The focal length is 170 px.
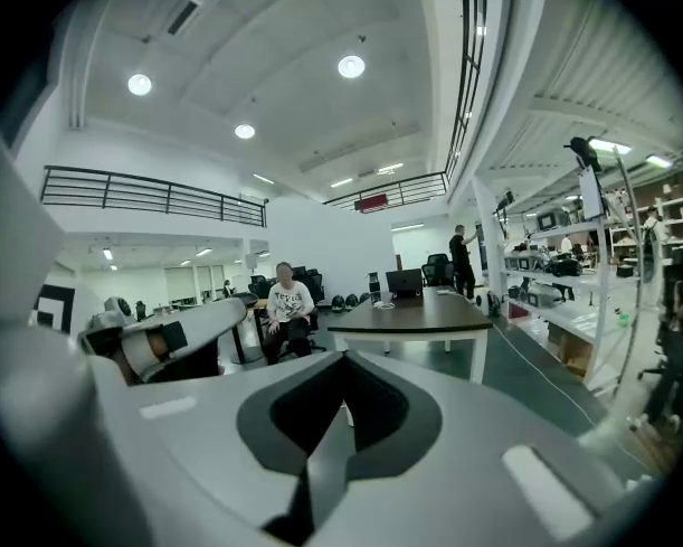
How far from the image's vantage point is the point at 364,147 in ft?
18.74

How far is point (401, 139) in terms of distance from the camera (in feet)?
17.28

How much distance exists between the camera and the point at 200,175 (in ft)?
12.07

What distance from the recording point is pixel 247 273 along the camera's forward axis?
14.353ft

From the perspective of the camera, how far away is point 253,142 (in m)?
4.59

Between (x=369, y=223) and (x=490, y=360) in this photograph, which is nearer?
(x=490, y=360)

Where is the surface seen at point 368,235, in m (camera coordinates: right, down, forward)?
(0.626, -0.892, 3.869)

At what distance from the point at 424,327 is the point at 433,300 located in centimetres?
50.5

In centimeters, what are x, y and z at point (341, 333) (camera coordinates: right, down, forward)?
(-0.1, 32.4, 87.9)

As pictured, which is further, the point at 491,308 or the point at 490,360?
the point at 491,308

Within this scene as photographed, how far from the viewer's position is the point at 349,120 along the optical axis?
14.294ft

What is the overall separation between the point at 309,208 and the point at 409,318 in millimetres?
4319

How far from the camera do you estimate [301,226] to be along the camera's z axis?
4565 mm

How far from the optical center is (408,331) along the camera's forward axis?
70.9cm

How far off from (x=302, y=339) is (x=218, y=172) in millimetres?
5821

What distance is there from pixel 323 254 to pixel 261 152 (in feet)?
15.29

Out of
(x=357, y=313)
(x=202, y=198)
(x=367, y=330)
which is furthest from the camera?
(x=202, y=198)

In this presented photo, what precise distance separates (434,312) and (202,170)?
6.32 meters

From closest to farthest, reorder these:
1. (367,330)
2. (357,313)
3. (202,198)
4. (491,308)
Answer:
1. (367,330)
2. (357,313)
3. (491,308)
4. (202,198)

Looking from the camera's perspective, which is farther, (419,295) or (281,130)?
(281,130)

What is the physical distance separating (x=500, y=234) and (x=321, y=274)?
3.86 meters

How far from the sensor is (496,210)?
5.736 ft

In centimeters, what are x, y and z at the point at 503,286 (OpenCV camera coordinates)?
(250.2, 21.6, 199.6)
